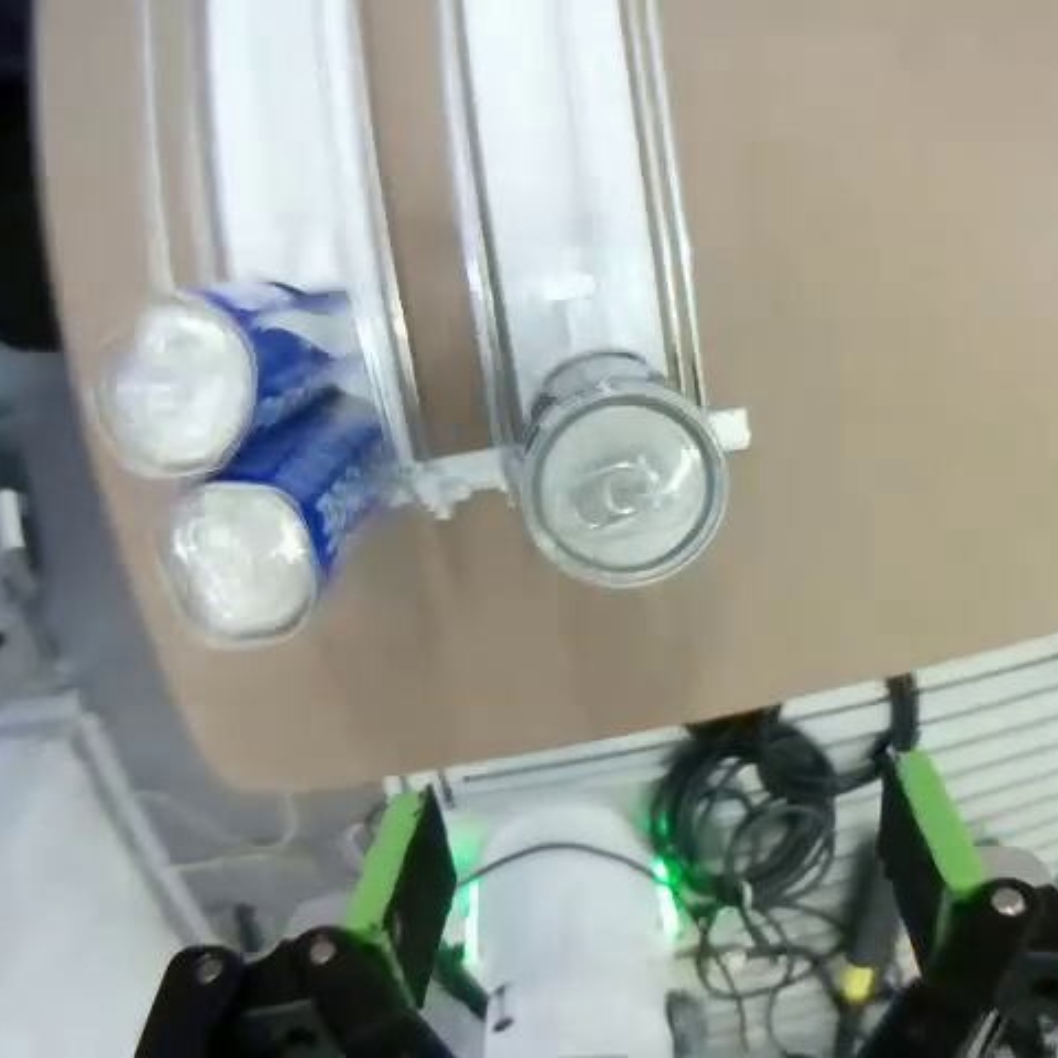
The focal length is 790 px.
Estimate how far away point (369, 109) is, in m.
0.28
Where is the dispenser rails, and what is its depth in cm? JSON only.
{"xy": [563, 197], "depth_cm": 30.7}
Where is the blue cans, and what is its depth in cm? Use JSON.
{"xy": [208, 463], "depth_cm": 19.5}
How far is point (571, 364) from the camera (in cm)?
32.6
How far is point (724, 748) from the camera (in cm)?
55.0
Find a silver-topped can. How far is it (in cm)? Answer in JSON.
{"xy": [622, 472], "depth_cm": 20.5}
